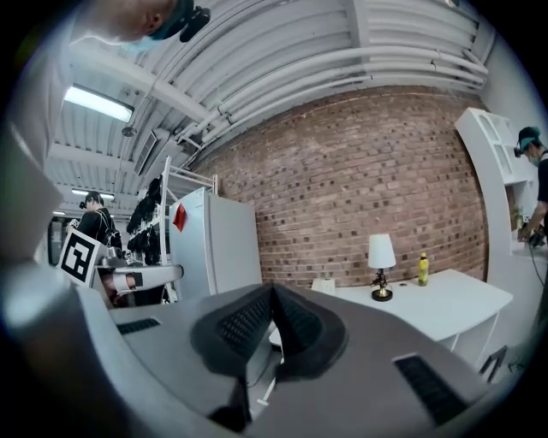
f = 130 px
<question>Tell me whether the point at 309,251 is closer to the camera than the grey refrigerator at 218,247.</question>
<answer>Nope.</answer>
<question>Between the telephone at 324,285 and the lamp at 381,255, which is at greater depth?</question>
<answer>telephone</answer>
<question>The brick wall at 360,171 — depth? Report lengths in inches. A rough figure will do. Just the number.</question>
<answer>36</answer>
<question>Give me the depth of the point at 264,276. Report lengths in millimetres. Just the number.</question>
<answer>1193</answer>
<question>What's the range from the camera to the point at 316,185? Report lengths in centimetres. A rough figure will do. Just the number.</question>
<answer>105</answer>
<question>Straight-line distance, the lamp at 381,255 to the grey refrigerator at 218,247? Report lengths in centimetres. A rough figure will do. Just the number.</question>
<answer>96</answer>
